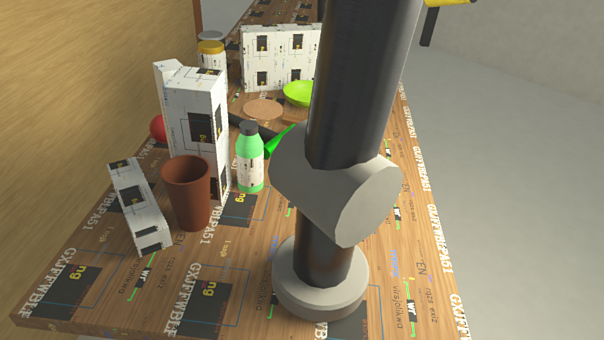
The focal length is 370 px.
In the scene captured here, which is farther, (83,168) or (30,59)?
(83,168)

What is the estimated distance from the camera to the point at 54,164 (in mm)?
1009

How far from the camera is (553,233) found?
1.722m

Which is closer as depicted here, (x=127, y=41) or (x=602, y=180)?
(x=127, y=41)

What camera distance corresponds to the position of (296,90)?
0.953m

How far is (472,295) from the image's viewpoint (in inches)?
56.28

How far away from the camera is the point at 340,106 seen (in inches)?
12.59

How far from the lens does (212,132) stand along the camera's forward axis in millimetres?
533

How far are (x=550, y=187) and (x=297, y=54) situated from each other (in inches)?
69.06

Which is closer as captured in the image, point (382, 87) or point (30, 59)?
point (382, 87)

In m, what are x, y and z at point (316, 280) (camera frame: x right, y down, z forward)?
(0.018, 0.138, 0.463)

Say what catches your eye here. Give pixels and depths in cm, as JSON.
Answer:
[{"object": "box", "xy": [139, 207], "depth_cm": 55.5}, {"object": "bottle", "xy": [249, 158], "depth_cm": 60.8}, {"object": "coaster", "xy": [262, 109], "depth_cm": 88.3}]

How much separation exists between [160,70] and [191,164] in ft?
0.502

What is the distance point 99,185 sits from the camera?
1.230 m

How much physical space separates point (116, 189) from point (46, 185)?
0.560 metres

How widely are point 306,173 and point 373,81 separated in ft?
0.379

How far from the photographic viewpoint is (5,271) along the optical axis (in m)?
0.881

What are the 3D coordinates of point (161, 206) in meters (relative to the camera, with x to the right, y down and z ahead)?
(-0.234, 0.061, 0.615)
